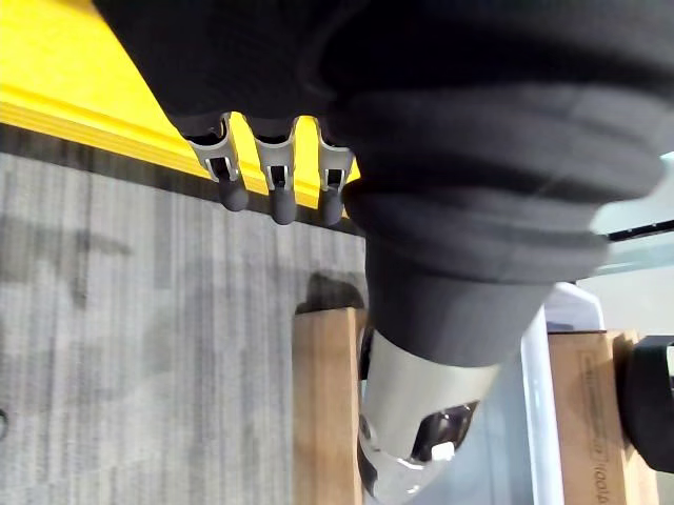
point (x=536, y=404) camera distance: 354 millimetres
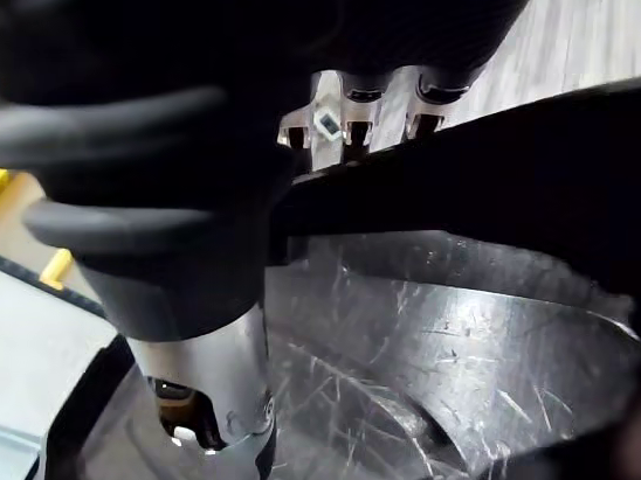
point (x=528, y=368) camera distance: 136 millimetres
